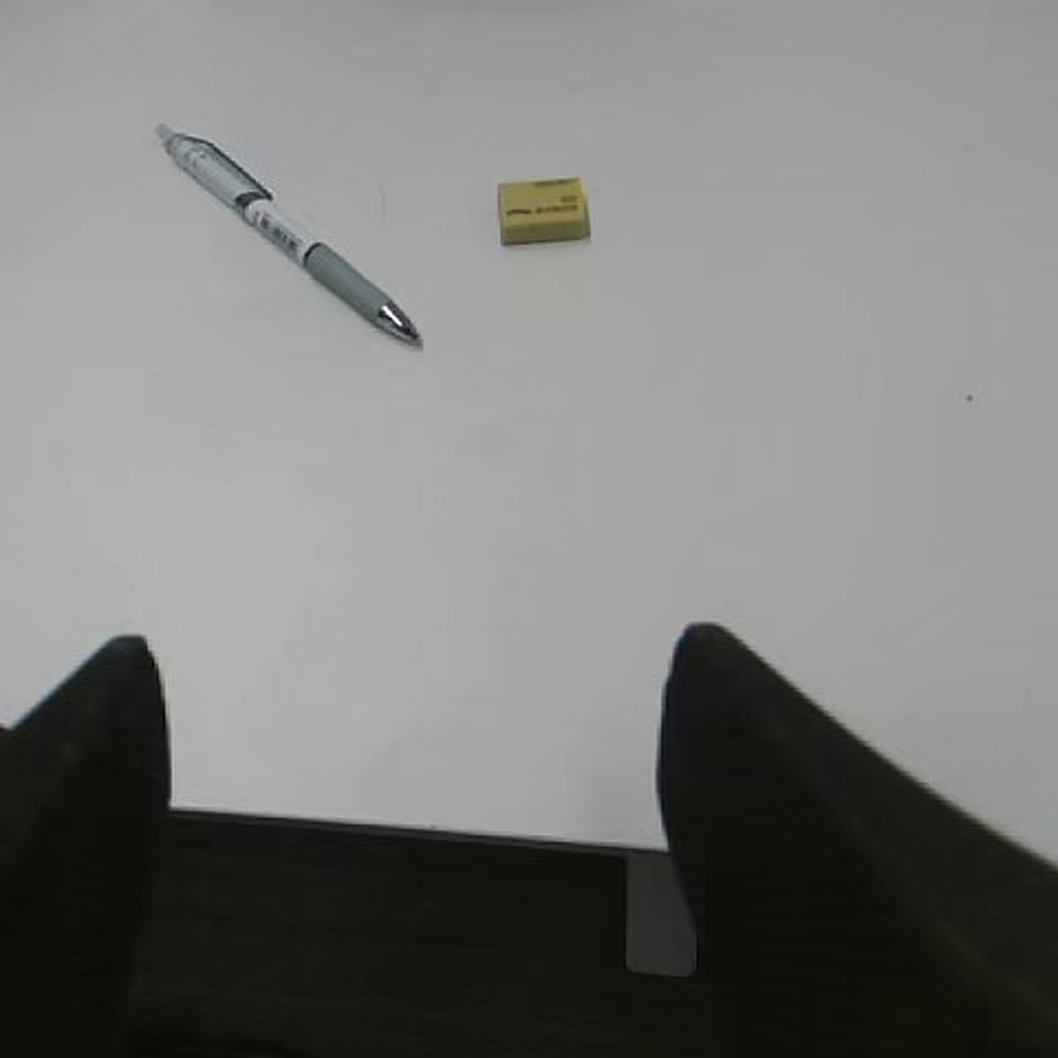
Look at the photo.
For a 0.36 in opening, is the eraser located at (x=543, y=210) narrow enough? Reply YES or NO.
NO
I'd like the real length of the eraser located at (x=543, y=210), please.
1.3 in
Roughly how far is the pen located at (x=199, y=159) from the eraser located at (x=543, y=210) in the actual scene?
5.4 in
What distance separates the pen located at (x=199, y=159) from the camera?
16.8 in
